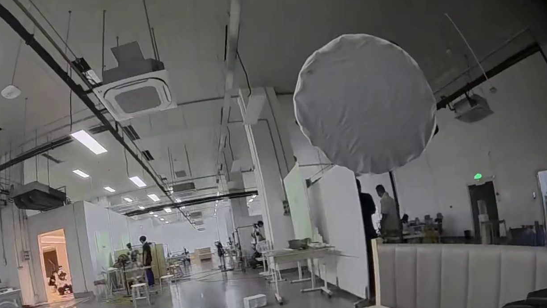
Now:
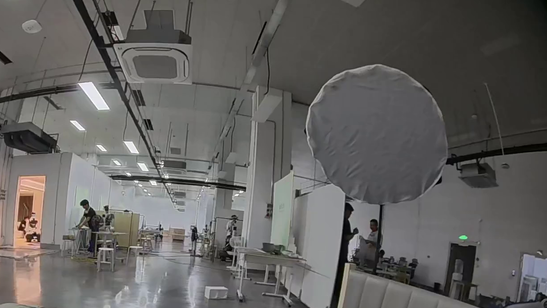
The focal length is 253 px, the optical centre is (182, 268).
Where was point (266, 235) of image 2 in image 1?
[290, 232]
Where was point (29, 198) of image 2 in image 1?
[52, 253]
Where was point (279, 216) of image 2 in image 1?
[297, 210]
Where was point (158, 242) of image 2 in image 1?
[187, 266]
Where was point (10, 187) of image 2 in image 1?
[32, 247]
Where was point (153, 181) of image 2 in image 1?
[167, 208]
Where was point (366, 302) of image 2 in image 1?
[401, 272]
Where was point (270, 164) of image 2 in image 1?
[274, 161]
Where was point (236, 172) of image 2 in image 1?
[244, 178]
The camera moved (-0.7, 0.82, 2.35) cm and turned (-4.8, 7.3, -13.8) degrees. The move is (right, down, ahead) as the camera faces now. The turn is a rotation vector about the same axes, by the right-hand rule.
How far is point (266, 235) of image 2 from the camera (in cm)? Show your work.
In image 1: (290, 232)
Lens distortion: too large to triangulate
Estimated depth: about 615.6 cm
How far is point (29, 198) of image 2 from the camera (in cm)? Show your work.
In image 1: (52, 253)
Lens distortion: too large to triangulate
Estimated depth: about 689.2 cm
